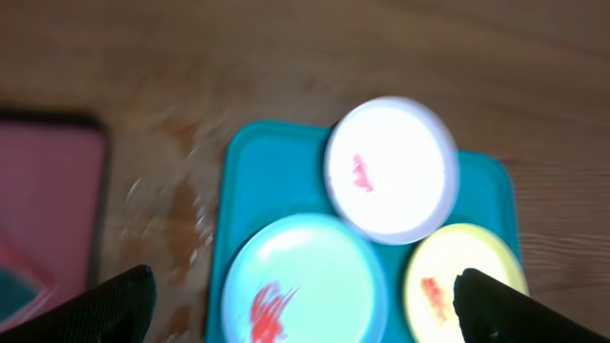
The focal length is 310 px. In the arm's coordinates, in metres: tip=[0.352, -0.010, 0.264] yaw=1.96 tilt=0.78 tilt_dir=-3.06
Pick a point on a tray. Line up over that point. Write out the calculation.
Tray: at (272, 189)
Spot straight below the gripper: (236, 266)
Error right in the image ≈ 0.037 m
Error up in the image ≈ 0.088 m
Image right, in the arm's axes = (cos(yaw), sin(yaw)) = (cos(1.96), sin(1.96)) = (-0.379, 0.925)
Image up, in the arm's axes = (-sin(yaw), cos(yaw)) = (-0.925, -0.379)
Move = error right * image right + error up * image up = 0.037 * (-0.379, 0.925) + 0.088 * (-0.925, -0.379) = (-0.095, 0.001) m
Goal = tip + move = (0.352, -0.010) + (-0.095, 0.001) = (0.257, -0.009) m
Distance to move = sqrt((-0.095)^2 + 0.001^2) = 0.095 m
Lined up before the move (within 0.02 m)? 0.095 >= 0.02, so no
